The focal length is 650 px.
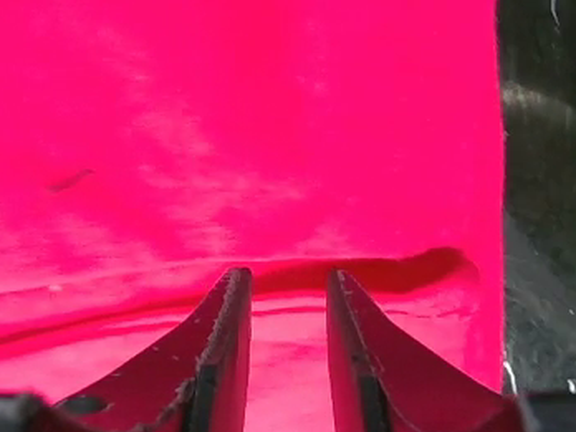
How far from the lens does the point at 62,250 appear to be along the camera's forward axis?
0.585ft

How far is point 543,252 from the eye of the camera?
21.7cm

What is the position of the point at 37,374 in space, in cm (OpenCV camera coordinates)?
(-7.5, 4.8, 19.6)

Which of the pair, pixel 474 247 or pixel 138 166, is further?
pixel 474 247

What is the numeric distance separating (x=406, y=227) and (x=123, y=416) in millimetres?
132

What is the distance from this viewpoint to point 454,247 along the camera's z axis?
19.8 cm

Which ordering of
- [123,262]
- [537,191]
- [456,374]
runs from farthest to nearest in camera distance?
[537,191], [123,262], [456,374]

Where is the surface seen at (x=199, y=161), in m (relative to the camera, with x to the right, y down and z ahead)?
(-0.024, -0.015, 0.176)

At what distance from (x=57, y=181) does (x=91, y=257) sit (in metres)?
0.024

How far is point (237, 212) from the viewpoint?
0.184 m

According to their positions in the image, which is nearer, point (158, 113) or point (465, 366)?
point (158, 113)

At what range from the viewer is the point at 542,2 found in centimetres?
18.0

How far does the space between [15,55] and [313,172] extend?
0.269ft

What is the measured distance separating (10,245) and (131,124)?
0.047 metres

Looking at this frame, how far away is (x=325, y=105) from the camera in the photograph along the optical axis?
175 mm

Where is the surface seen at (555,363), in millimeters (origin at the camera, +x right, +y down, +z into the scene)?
(99, 55, 239)

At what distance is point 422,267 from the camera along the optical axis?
7.77 inches

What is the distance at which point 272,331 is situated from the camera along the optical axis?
0.203 metres

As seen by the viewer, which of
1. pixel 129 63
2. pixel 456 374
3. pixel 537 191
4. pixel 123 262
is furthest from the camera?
pixel 537 191

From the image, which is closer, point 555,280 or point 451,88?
point 451,88

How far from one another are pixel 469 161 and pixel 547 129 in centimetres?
2.8

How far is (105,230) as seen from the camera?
17.8cm

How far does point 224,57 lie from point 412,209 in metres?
0.070
